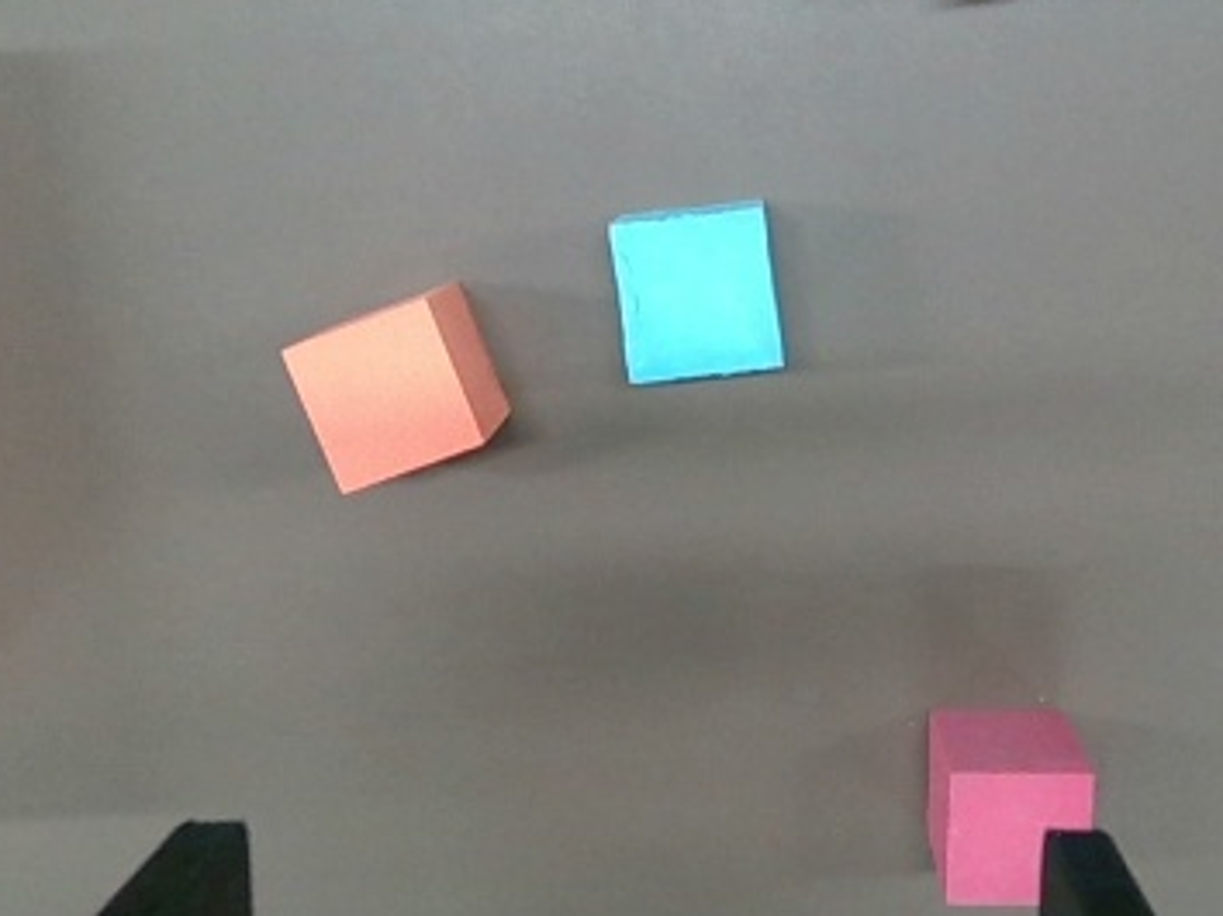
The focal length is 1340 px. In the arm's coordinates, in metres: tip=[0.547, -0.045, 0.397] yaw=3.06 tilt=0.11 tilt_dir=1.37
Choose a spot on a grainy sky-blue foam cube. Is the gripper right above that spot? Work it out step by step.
Grainy sky-blue foam cube: at (699, 302)
Going straight down, the gripper lands at: (720, 339)
Gap right in the image ≈ -0.007 m
Gap up in the image ≈ 0.014 m
Image right, in the arm's axes = (cos(yaw), sin(yaw)) = (cos(3.06), sin(3.06)) = (-0.997, 0.082)
Image up, in the arm's axes = (-sin(yaw), cos(yaw)) = (-0.082, -0.997)
Move = gap right * image right + gap up * image up = -0.007 * (-0.997, 0.082) + 0.014 * (-0.082, -0.997) = (0.006, -0.015) m
Goal = tip + move = (0.547, -0.045) + (0.006, -0.015) = (0.553, -0.060) m
Length of the move = sqrt(0.006^2 + (-0.015)^2) = 0.016 m
Lined up (within 0.02 m)? 0.016 < 0.02, so yes
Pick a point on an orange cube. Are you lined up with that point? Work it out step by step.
Orange cube: at (399, 388)
Going straight down, the gripper lands at: (720, 339)
Gap right in the image ≈ -0.120 m
Gap up in the image ≈ -0.016 m
Image right, in the arm's axes = (cos(yaw), sin(yaw)) = (cos(3.06), sin(3.06)) = (-0.997, 0.082)
Image up, in the arm's axes = (-sin(yaw), cos(yaw)) = (-0.082, -0.997)
Move = gap right * image right + gap up * image up = -0.120 * (-0.997, 0.082) + (-0.016) * (-0.082, -0.997) = (0.121, 0.006) m
Goal = tip + move = (0.547, -0.045) + (0.121, 0.006) = (0.668, -0.039) m
Length of the move = sqrt(0.121^2 + 0.006^2) = 0.121 m
Lined up (within 0.02 m)? 0.121 >= 0.02, so no
